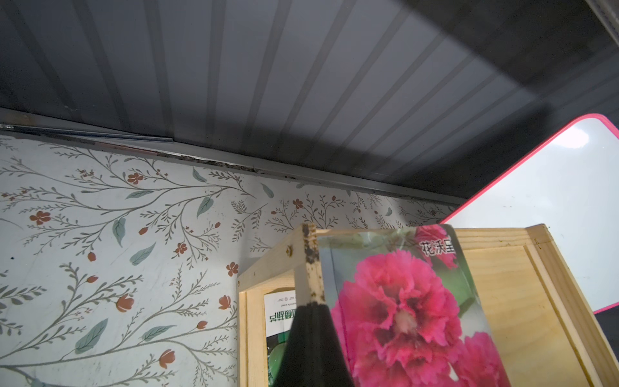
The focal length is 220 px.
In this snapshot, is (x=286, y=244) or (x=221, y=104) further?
(x=221, y=104)

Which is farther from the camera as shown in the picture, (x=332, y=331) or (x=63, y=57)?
(x=63, y=57)

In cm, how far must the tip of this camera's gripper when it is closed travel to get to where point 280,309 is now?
21.2

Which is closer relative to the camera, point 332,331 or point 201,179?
point 332,331

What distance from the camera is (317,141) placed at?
390 mm

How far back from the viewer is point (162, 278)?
0.26 metres

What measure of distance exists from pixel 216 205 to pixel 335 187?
22.6 cm

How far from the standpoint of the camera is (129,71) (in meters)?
0.25

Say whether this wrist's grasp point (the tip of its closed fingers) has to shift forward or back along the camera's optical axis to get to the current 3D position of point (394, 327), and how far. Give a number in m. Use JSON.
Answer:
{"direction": "forward", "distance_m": 0.023}

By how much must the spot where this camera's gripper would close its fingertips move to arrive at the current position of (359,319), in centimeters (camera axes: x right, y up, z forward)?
(2.6, -1.2, 2.0)

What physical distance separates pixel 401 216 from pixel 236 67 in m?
0.41

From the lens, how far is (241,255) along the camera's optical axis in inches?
12.30

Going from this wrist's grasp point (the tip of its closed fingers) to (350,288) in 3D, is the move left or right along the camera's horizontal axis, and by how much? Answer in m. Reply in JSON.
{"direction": "right", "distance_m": 0.023}

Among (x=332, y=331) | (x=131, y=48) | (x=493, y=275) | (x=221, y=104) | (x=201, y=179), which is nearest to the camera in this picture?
(x=332, y=331)

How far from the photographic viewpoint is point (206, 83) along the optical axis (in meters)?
0.27

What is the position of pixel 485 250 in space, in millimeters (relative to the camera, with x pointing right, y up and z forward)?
(168, -51, 207)

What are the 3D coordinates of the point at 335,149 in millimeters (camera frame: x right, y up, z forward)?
(50, 78, 416)

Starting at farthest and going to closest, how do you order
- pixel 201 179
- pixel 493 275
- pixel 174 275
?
pixel 201 179
pixel 174 275
pixel 493 275

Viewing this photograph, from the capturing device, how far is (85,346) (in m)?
0.22

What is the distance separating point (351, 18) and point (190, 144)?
292mm

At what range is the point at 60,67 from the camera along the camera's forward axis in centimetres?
23.9

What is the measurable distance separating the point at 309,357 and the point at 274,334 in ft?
0.79

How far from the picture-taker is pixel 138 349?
232mm

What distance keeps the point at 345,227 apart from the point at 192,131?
0.30 meters

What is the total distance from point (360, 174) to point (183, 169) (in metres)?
0.35

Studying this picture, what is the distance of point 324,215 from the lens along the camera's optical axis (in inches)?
15.73

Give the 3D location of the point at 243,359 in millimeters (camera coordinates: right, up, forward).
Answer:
(-76, -181, 253)
